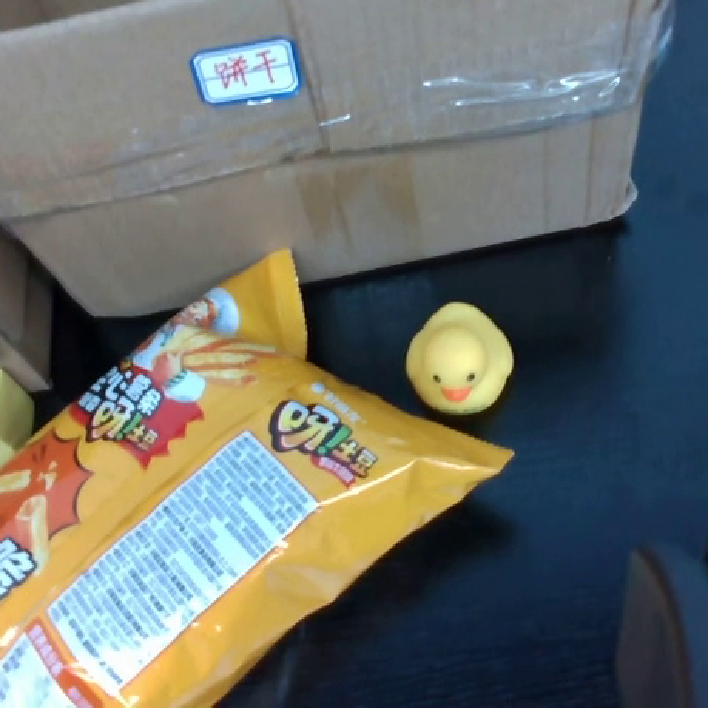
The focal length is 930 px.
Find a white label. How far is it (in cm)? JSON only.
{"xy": [124, 611], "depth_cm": 34.3}
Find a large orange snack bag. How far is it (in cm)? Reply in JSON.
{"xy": [219, 485], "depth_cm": 35.8}
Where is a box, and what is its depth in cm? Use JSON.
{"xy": [79, 91], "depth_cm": 34.6}
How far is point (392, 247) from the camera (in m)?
0.460
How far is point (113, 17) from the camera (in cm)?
32.3
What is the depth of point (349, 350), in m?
0.458
